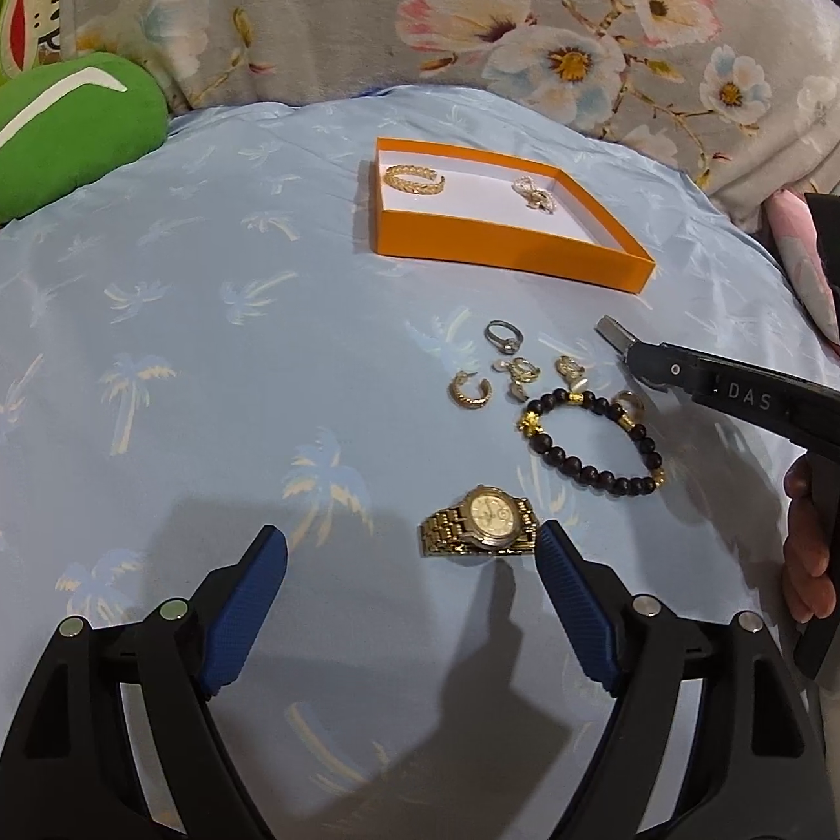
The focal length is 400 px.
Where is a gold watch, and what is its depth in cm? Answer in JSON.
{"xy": [492, 520], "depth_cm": 12.5}
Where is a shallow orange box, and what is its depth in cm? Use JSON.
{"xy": [481, 223], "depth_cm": 21.6}
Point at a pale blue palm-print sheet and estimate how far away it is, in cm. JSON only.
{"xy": [176, 360], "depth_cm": 16.1}
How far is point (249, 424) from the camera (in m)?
0.147
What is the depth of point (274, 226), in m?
0.243
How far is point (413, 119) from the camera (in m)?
0.412
